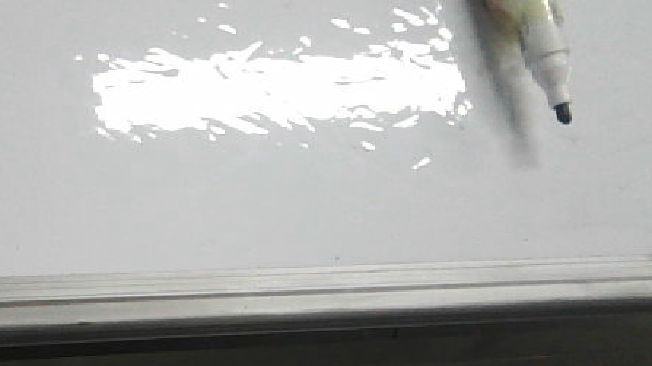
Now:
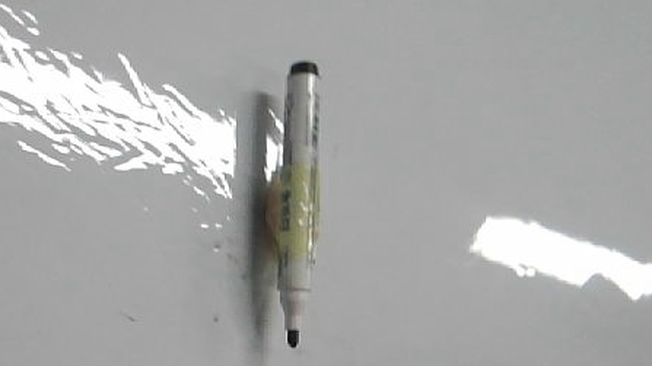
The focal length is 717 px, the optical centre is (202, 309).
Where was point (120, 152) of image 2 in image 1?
out of view
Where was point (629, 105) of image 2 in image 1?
out of view
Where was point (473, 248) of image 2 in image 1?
out of view
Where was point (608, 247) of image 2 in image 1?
out of view
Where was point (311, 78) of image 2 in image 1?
out of view
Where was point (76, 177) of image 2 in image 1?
[265, 19]
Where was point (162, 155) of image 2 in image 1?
out of view
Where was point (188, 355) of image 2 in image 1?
[442, 172]
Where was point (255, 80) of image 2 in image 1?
out of view
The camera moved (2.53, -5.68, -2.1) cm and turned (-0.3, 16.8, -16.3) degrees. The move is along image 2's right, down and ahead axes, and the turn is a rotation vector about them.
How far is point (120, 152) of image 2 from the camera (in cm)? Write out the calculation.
Match in image 1: out of view, so can't triangulate
Depth by eye ≈ 30.1 cm
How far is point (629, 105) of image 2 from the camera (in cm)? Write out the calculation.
Match in image 1: out of view, so can't triangulate
Depth by eye ≈ 49.2 cm
